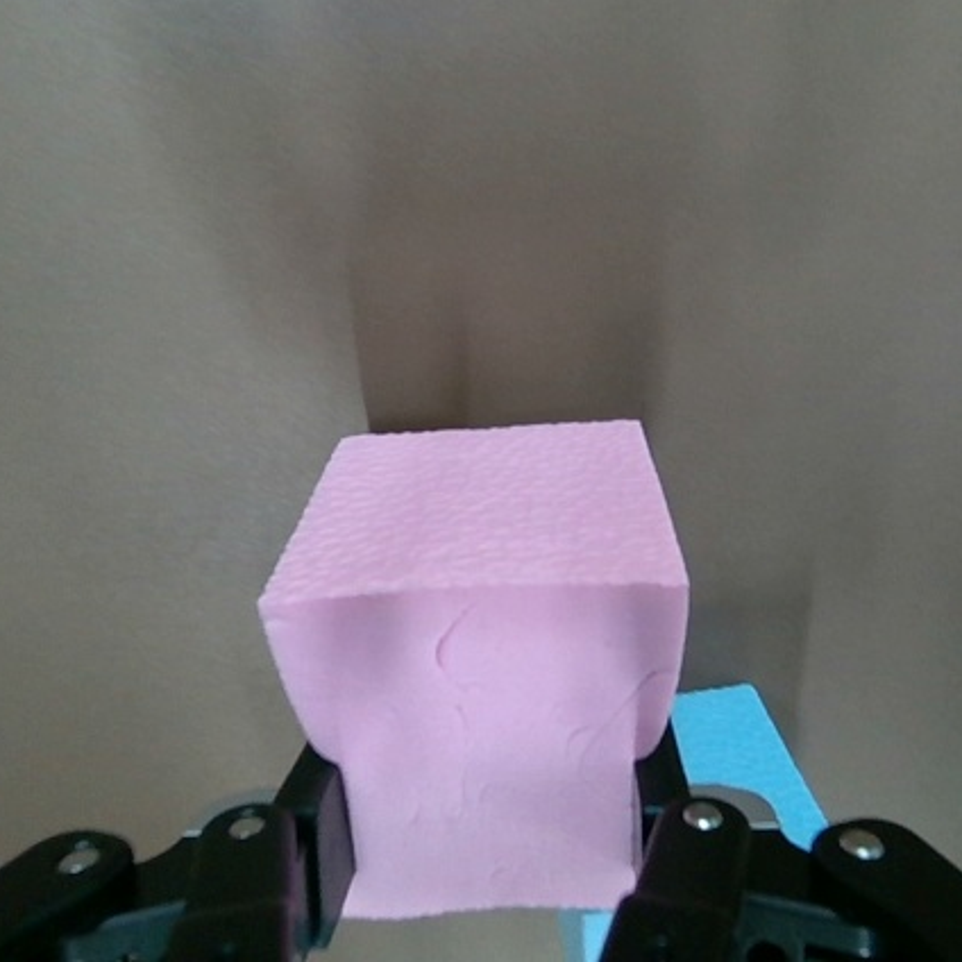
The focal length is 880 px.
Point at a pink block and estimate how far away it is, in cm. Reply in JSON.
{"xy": [475, 597], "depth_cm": 12.1}
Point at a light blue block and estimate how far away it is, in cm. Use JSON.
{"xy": [733, 747], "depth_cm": 21.4}
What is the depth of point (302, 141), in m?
0.168
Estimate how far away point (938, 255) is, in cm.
19.7
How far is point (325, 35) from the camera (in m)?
0.162
